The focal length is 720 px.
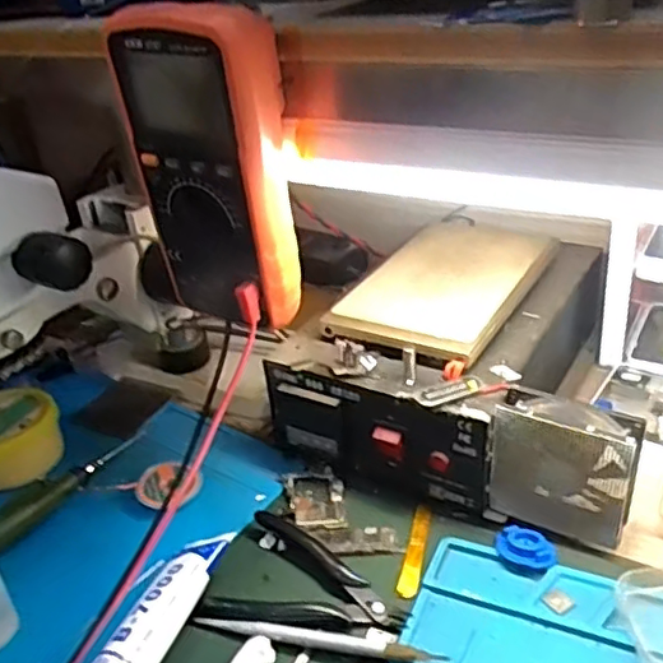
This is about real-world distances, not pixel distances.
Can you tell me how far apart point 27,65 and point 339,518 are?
741mm

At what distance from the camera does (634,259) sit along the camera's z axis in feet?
1.802

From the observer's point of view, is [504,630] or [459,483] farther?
[459,483]

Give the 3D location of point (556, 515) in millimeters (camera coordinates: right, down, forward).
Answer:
(142, 116, 456)

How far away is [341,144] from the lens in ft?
1.335

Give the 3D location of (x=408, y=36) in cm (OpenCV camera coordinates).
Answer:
(3.7, -14.1, 34.5)

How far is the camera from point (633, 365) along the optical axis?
58.6cm

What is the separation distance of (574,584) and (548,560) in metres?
0.020

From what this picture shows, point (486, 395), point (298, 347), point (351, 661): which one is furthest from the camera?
point (298, 347)

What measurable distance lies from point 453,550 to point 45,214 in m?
0.317

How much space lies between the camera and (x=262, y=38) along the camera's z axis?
14.05 inches

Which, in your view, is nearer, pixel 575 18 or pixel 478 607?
pixel 575 18

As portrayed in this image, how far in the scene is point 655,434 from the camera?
20.58 inches

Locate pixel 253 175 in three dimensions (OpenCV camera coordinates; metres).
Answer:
(-0.041, -0.082, 0.382)

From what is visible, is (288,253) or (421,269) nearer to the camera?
(288,253)

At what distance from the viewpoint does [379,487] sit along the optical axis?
0.501 metres

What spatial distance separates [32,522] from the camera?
494 millimetres

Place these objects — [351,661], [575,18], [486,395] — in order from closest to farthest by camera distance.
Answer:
[575,18]
[351,661]
[486,395]

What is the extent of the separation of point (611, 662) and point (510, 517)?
0.350 ft

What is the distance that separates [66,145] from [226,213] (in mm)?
798

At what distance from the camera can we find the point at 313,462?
1.743 feet

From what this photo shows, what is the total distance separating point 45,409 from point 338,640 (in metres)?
0.291

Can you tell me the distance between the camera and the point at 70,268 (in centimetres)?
41.8
